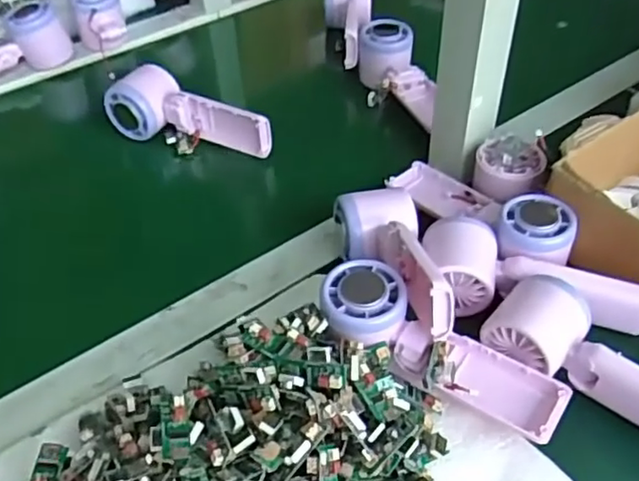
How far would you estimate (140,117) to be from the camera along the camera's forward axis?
0.616 m

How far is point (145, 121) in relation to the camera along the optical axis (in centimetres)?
61.8

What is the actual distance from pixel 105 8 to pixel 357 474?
61.0 cm

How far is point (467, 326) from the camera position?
44.4cm

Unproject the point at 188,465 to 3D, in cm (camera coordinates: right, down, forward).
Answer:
(-6.9, 11.9, 32.3)

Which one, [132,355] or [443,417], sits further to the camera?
[132,355]

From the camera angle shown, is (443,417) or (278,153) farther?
(278,153)

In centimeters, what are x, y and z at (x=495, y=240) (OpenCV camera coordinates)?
(12.9, 0.1, 45.7)

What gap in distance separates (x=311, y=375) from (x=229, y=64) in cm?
61.5

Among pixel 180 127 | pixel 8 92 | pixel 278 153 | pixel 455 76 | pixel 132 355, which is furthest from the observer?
pixel 278 153

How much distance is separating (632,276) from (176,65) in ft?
2.090

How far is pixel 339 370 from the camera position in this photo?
35.1 cm

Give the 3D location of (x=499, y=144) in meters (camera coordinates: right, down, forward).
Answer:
(0.147, -0.076, 0.516)

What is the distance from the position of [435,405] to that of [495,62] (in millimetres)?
278

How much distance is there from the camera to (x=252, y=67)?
3.241ft

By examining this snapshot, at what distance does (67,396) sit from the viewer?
41.9 cm

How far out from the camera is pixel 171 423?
1.075 ft

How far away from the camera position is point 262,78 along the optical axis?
983 millimetres

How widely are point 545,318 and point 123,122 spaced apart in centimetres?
43.4

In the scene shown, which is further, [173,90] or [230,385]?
[173,90]

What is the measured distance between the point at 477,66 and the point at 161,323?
31.0cm

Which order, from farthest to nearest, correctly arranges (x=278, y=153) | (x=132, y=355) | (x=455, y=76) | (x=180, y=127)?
1. (x=278, y=153)
2. (x=180, y=127)
3. (x=455, y=76)
4. (x=132, y=355)

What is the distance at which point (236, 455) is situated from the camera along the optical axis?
1.022ft
